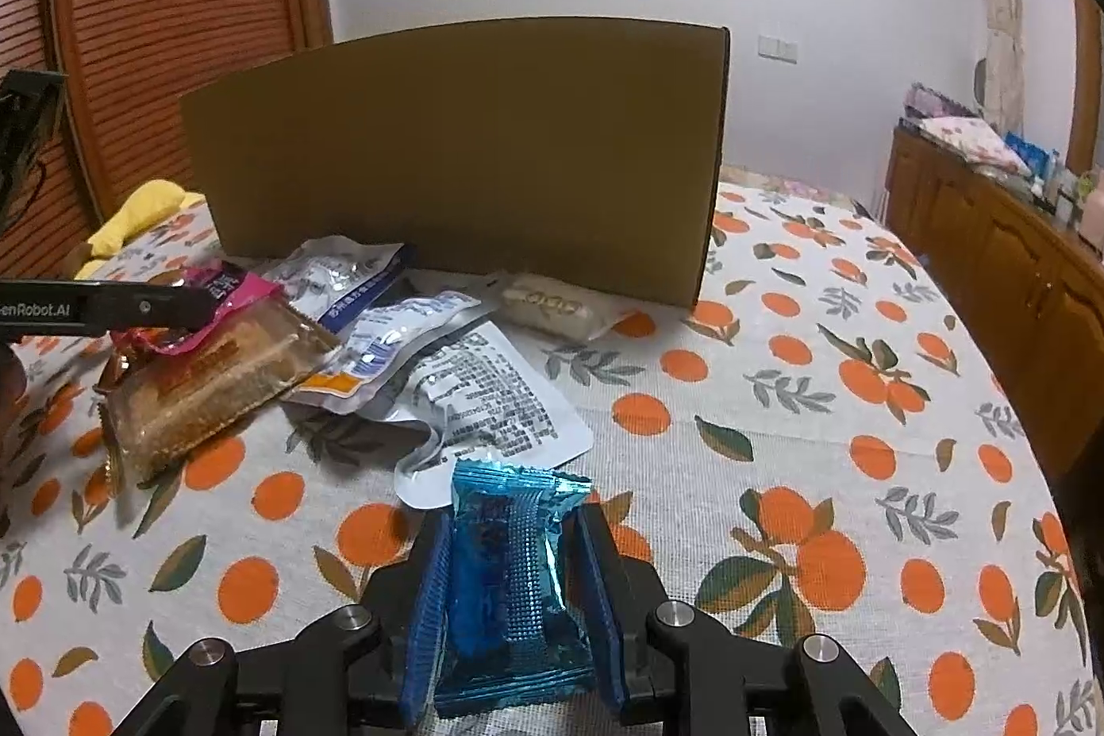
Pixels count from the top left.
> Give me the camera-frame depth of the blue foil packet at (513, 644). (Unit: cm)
9 cm
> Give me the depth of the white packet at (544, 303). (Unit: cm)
19 cm
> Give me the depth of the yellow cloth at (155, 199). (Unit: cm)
55 cm
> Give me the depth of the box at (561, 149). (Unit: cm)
17 cm
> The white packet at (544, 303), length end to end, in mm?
46 mm
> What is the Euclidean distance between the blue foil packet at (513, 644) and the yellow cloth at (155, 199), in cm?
78 cm
